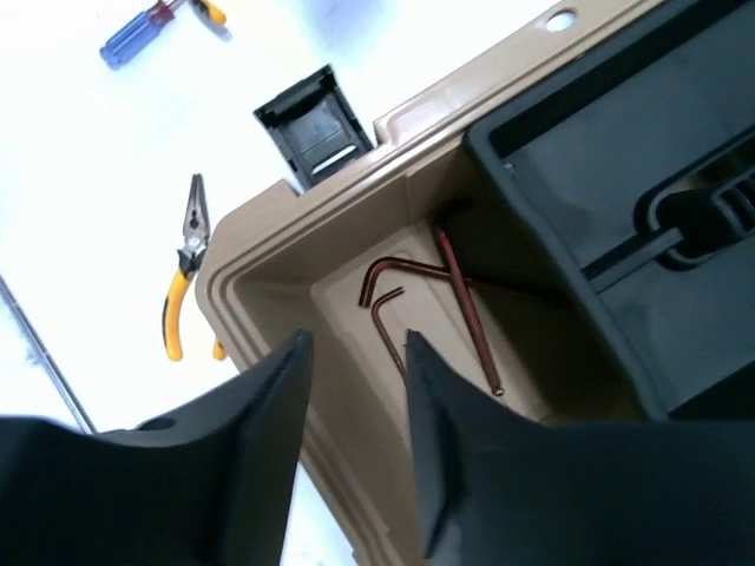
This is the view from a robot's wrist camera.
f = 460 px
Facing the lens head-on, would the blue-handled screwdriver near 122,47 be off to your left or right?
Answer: right
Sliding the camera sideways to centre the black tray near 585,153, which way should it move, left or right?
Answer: right
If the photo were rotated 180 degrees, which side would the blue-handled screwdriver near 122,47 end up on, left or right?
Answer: right
